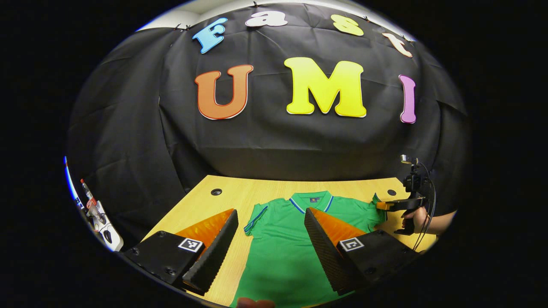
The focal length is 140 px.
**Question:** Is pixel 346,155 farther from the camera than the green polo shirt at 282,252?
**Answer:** Yes.

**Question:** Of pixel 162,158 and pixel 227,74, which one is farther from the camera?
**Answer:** pixel 162,158

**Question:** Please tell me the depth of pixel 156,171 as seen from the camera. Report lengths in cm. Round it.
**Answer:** 54

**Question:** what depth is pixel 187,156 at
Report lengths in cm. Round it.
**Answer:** 67

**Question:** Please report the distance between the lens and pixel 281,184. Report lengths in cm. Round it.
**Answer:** 61

